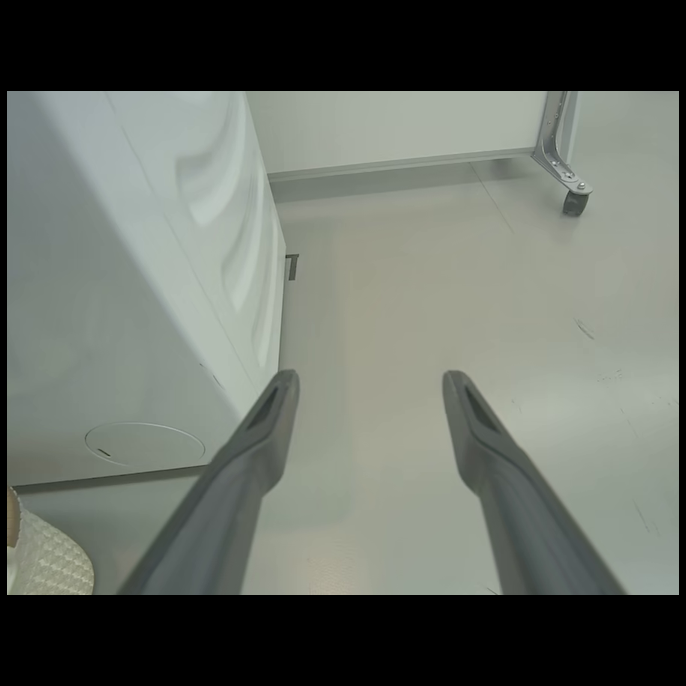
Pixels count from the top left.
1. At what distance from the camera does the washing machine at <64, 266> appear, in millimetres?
227
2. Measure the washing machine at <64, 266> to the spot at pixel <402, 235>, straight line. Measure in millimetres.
658
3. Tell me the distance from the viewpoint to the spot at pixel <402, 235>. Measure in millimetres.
788
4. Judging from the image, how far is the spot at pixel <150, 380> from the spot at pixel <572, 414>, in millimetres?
492
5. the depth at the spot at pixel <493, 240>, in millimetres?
750
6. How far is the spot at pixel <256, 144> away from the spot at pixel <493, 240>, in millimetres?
476
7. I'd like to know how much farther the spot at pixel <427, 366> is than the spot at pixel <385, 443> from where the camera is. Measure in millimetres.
80
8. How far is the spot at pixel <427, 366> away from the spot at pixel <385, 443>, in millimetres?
143
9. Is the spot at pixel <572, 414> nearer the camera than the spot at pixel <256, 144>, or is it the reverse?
spot at pixel <572, 414>
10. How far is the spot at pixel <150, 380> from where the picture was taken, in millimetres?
308
